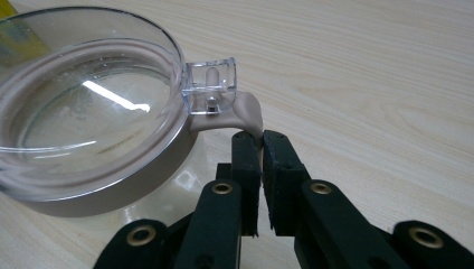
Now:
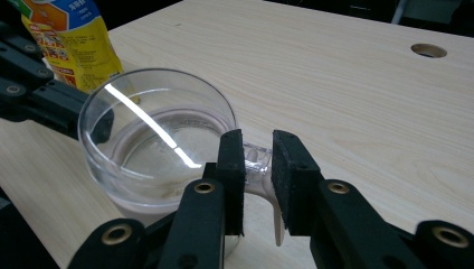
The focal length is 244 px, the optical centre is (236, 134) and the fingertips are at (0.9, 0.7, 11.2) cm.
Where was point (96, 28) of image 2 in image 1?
out of view
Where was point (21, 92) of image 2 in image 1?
out of view
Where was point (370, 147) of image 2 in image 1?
[336, 93]
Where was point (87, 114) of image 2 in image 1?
out of view
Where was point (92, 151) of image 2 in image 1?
out of view
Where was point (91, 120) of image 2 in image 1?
out of view
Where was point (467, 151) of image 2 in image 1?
[432, 90]
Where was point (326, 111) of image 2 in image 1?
[287, 56]
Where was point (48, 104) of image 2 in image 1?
out of view
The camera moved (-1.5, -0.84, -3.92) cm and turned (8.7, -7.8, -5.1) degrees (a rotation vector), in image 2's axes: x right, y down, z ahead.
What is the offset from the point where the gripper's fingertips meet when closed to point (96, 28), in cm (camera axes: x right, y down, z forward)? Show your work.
In image 1: out of view, so can't triangulate
Depth ≈ 25.3 cm
Right of the camera ≈ -14.7 cm
Down from the camera ≈ -11.1 cm
From the fingertips = (right, down, depth) − fingertips = (-14.7, -11.1, 25.3) − (0.9, 0.7, 11.2) = (-15.6, -11.8, 14.1) cm
Between the fingers? no
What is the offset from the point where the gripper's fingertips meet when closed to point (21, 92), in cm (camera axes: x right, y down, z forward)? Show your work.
In image 1: out of view, so can't triangulate
Depth ≈ 12.3 cm
Right of the camera ≈ -11.0 cm
Down from the camera ≈ -2.1 cm
From the fingertips = (right, down, depth) − fingertips = (-11.0, -2.1, 12.3) − (0.9, 0.7, 11.2) = (-11.9, -2.8, 1.1) cm
Between the fingers? no
